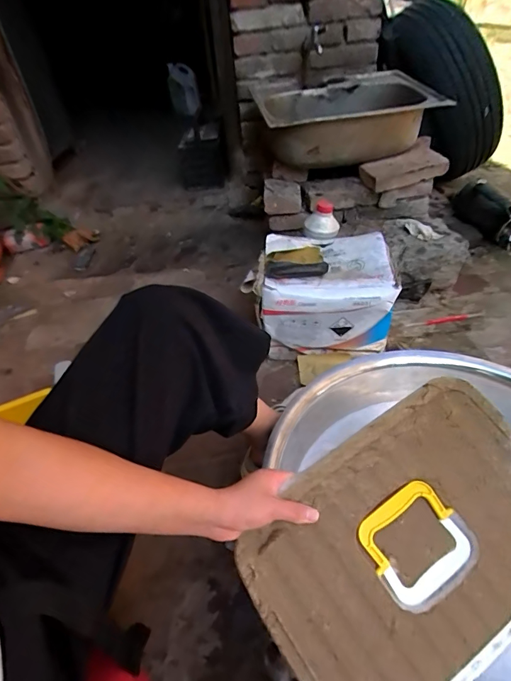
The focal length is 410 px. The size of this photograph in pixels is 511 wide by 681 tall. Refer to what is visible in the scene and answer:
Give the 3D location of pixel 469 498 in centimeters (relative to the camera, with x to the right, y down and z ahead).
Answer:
(26.0, 19.2, 50.3)

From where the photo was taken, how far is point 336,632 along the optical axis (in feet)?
1.48

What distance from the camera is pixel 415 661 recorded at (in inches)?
17.58

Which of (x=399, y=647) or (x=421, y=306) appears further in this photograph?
(x=421, y=306)

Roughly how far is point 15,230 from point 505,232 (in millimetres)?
1815

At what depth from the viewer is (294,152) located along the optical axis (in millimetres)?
1175

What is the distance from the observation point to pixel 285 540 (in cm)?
48.1

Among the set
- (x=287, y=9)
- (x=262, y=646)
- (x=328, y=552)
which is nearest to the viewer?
(x=328, y=552)

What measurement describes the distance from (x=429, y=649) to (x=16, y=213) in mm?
1870

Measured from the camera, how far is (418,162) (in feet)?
3.91

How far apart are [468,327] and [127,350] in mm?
978

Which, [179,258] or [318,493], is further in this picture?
[179,258]

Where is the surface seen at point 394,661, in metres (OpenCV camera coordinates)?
(0.149, 0.345, 0.445)

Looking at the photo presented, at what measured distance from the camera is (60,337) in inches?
48.93

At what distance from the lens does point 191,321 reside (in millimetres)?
521

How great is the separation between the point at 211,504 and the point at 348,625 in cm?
20.1

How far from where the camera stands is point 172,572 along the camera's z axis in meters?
0.73

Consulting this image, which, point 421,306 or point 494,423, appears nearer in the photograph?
point 494,423

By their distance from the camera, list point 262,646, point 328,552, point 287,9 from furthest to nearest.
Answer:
point 287,9
point 262,646
point 328,552

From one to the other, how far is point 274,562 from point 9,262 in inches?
63.49

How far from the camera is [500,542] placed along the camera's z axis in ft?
1.61

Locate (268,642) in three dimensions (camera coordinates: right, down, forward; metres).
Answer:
(0.020, 0.466, 0.639)

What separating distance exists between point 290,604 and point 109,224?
1.59 m
